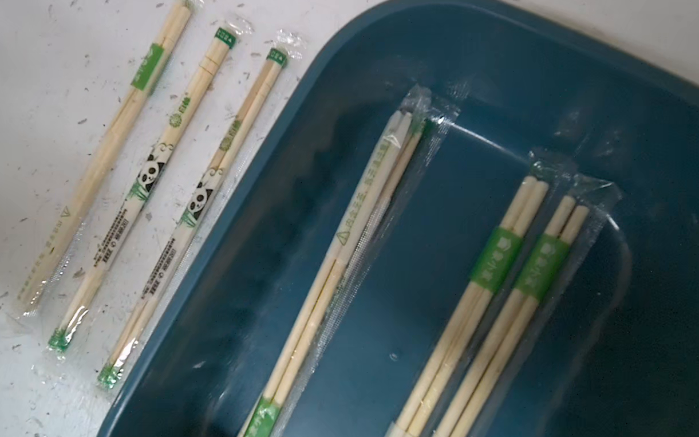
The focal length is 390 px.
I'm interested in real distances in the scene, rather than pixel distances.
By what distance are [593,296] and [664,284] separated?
0.079 feet

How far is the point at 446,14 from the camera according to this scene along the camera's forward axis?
5.80 inches

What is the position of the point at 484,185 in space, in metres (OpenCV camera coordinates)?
(0.062, -0.013, 0.190)

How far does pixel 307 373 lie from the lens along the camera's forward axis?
0.181m

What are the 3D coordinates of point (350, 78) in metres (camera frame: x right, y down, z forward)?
(-0.001, -0.052, 0.163)

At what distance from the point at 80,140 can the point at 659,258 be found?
0.299 metres

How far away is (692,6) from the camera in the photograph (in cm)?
20.5

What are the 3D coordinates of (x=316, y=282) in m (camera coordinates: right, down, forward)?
(-0.016, 0.030, 0.187)

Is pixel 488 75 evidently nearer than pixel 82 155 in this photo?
Yes

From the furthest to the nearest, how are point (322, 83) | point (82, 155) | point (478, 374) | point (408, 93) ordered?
point (82, 155) → point (408, 93) → point (478, 374) → point (322, 83)

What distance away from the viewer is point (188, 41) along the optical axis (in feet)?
0.758

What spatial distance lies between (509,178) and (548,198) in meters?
0.018

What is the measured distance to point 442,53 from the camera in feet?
0.550

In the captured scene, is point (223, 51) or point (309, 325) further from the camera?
point (223, 51)

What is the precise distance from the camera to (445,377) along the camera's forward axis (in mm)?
173

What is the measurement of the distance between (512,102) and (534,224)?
5.1cm

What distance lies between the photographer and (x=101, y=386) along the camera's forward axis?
19.4 centimetres

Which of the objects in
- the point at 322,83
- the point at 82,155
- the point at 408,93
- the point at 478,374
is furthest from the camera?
the point at 82,155

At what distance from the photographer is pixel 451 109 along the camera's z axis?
0.196m

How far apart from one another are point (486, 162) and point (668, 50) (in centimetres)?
9.5

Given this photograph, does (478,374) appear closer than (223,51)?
Yes

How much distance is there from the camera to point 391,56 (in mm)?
167

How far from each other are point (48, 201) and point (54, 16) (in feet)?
0.381
